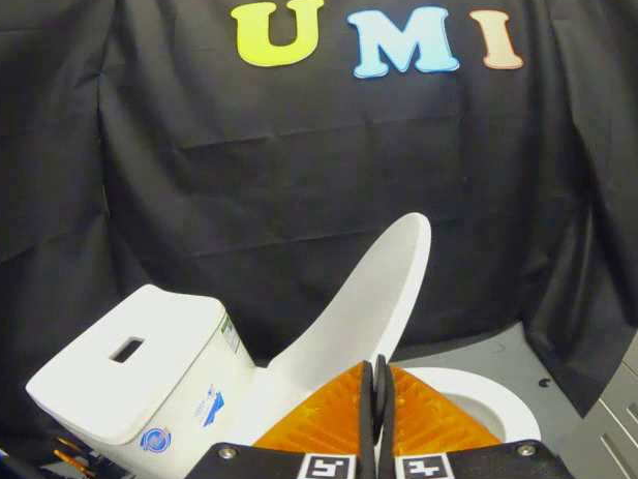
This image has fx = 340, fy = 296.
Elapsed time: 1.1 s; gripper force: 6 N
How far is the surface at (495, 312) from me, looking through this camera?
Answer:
Maybe 117.6 centimeters.
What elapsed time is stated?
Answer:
1.1 s
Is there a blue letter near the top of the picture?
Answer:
Yes, there is.
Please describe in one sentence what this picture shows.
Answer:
A gripper with orange fingers is positioned in front of a white toilet with its lid raised, set against a black cloth backdrop bearing the colourful letters U, M and I.
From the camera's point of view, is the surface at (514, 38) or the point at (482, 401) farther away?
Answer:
I think the surface at (514, 38).
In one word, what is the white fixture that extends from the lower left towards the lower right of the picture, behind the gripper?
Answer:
Toilet
